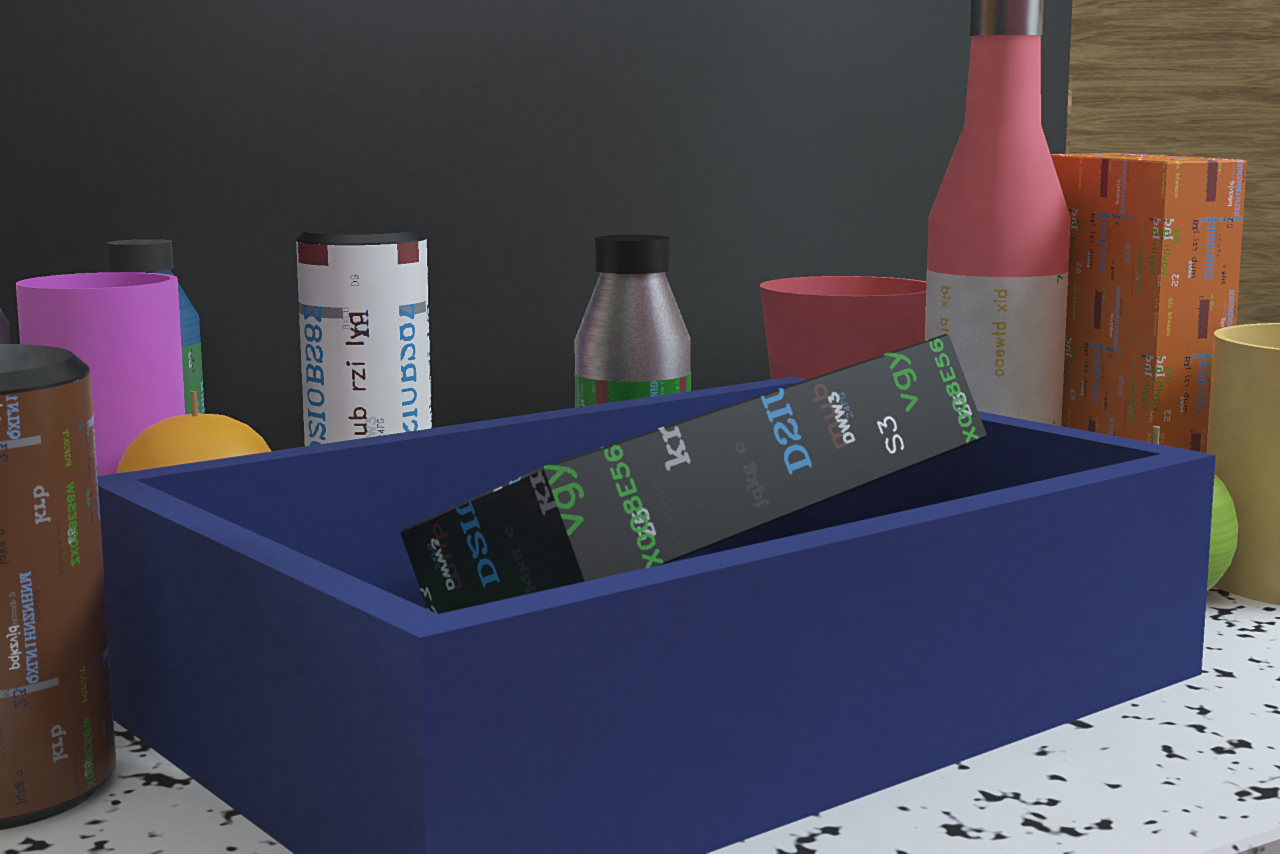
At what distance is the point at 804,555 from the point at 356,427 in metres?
0.459

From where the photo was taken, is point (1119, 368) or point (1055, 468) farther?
point (1119, 368)

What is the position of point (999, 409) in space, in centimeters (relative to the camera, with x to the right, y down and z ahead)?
(15.2, -0.7, 72.0)

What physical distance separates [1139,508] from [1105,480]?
22 millimetres

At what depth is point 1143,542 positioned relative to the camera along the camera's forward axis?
53.5 cm

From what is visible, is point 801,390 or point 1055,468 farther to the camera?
point 1055,468

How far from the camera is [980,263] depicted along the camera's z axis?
2.332 ft

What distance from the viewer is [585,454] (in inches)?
18.80

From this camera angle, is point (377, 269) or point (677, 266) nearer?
point (377, 269)

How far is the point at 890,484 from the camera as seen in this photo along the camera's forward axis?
0.654 m

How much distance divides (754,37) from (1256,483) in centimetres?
56.5

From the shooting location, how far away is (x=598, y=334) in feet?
2.197

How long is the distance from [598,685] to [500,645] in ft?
0.104

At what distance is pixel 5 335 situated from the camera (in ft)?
2.488

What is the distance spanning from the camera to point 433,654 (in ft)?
1.226

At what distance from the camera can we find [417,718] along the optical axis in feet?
1.234

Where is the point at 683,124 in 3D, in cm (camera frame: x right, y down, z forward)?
(2.8, -19.4, 109.3)
